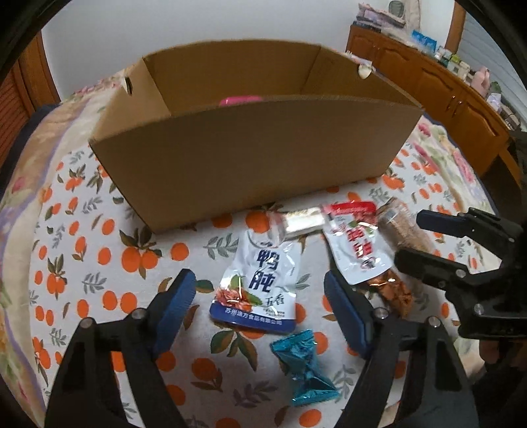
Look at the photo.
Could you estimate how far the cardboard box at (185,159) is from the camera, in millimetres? 121 millimetres from the camera.
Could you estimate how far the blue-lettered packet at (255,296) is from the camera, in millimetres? 151 millimetres from the camera.
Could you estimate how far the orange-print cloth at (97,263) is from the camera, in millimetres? 163 millimetres from the camera.
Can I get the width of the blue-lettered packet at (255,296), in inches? Approximately 2.4 inches.
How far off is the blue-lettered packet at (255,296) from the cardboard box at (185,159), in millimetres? They're about 113 millimetres apart.
